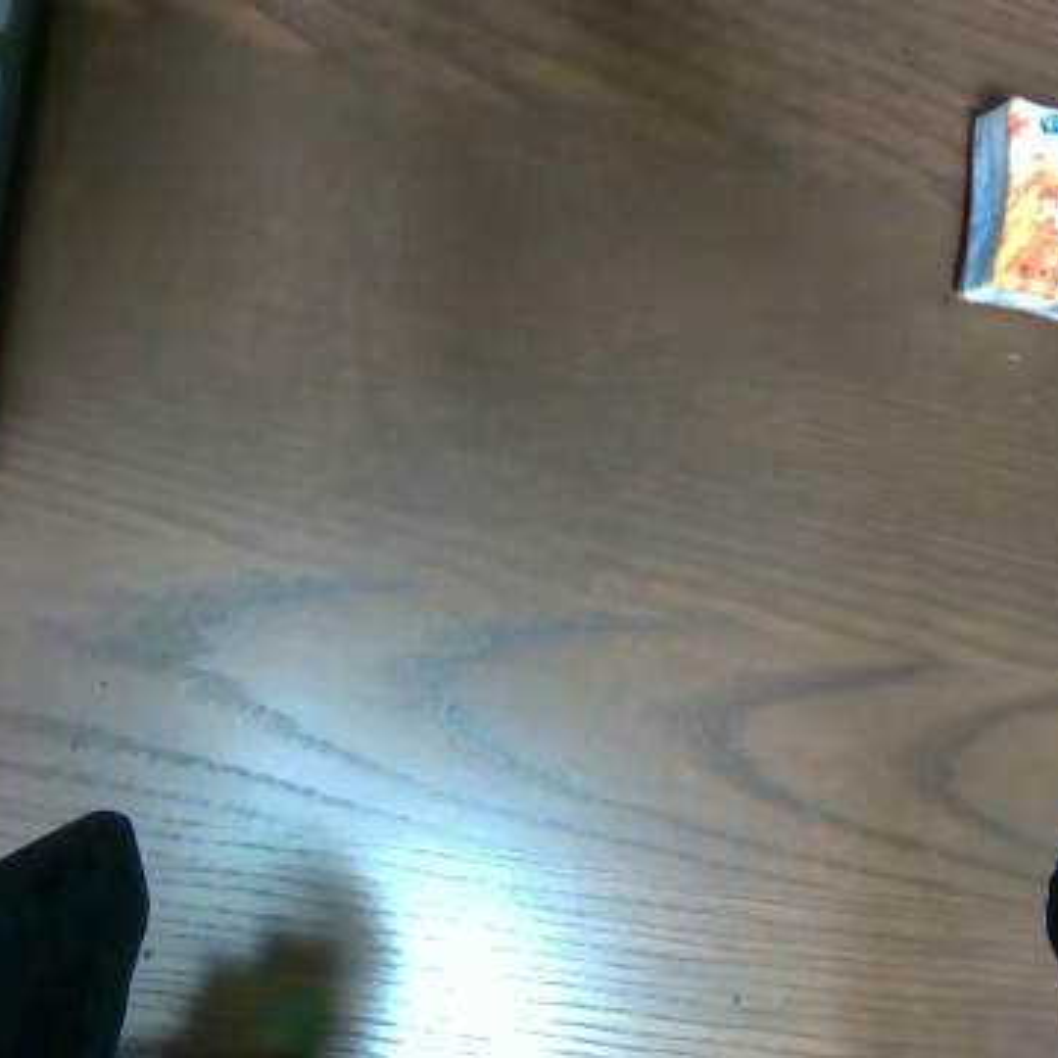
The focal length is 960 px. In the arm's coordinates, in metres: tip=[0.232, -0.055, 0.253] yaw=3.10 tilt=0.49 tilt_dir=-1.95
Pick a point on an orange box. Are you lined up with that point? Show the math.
Orange box: pixel (1044, 151)
Where the gripper would land: (463, 621)
Error right in the image ≈ 0.209 m
Error up in the image ≈ 0.178 m
Image right, in the arm's axes = (cos(yaw), sin(yaw)) = (cos(3.10), sin(3.10)) = (-0.999, 0.042)
Image up, in the arm's axes = (-sin(yaw), cos(yaw)) = (-0.042, -0.999)
Move = error right × image right + error up × image up = 0.209 × (-0.999, 0.042) + 0.178 × (-0.042, -0.999) = (-0.216, -0.169) m
Goal = tip + move = (0.232, -0.055) + (-0.216, -0.169) = (0.016, -0.224) m
Distance to move = √((-0.216)² + (-0.169)²) = 0.274 m
Lined up (within 0.02 m)? 0.274 ≥ 0.02, so no
